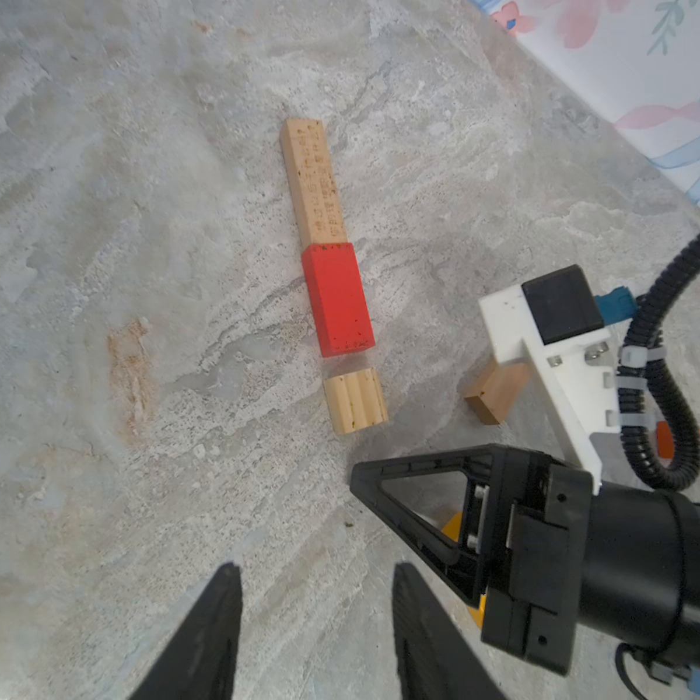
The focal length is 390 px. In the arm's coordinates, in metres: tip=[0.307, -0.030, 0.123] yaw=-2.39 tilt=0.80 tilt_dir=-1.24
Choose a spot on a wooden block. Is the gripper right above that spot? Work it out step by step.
Wooden block: pixel (356, 402)
Going straight down, the gripper lands at: (234, 519)
Error right in the image ≈ 0.060 m
Error up in the image ≈ 0.054 m
Image right, in the arm's axes = (cos(yaw), sin(yaw)) = (cos(-2.39), sin(-2.39)) = (-0.731, -0.683)
Image up, in the arm's axes = (-sin(yaw), cos(yaw)) = (0.683, -0.731)
Move = error right · image right + error up · image up = 0.060 · (-0.731, -0.683) + 0.054 · (0.683, -0.731) = (-0.007, -0.080) m
Target = tip + move = (0.307, -0.030) + (-0.007, -0.080) = (0.300, -0.110) m
Distance to move = √((-0.007)² + (-0.080)²) = 0.080 m
Lined up (within 0.02 m)? 0.080 ≥ 0.02, so no
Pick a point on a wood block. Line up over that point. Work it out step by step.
Wood block: pixel (496, 387)
Going straight down, the gripper lands at: (234, 519)
Error right in the image ≈ 0.165 m
Error up in the image ≈ 0.068 m
Image right, in the arm's axes = (cos(yaw), sin(yaw)) = (cos(-2.39), sin(-2.39)) = (-0.731, -0.683)
Image up, in the arm's axes = (-sin(yaw), cos(yaw)) = (0.683, -0.731)
Move = error right · image right + error up · image up = 0.165 · (-0.731, -0.683) + 0.068 · (0.683, -0.731) = (-0.074, -0.162) m
Target = tip + move = (0.307, -0.030) + (-0.074, -0.162) = (0.233, -0.192) m
Distance to move = √((-0.074)² + (-0.162)²) = 0.178 m
Lined up before the move (within 0.02 m)? 0.178 ≥ 0.02, so no
